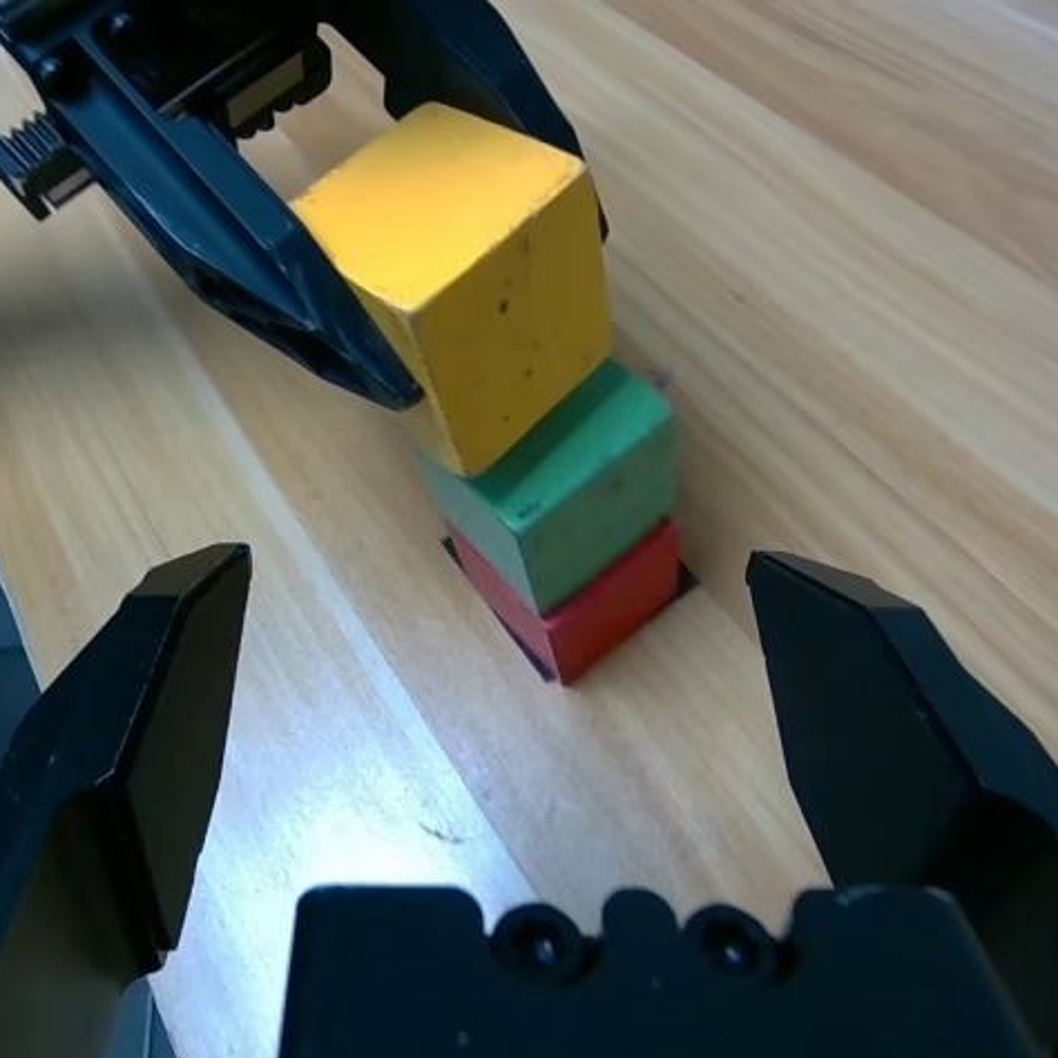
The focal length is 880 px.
longest dimension the yellow block at (463, 268)
I need it in centimetres. Round it.

6

What would you say the width of the yellow block at (463, 268) is, in centimetres? Round it.

4

Compute the depth of the yellow block at (463, 268) in camera coordinates. I need it in centimetres. Round it.

13

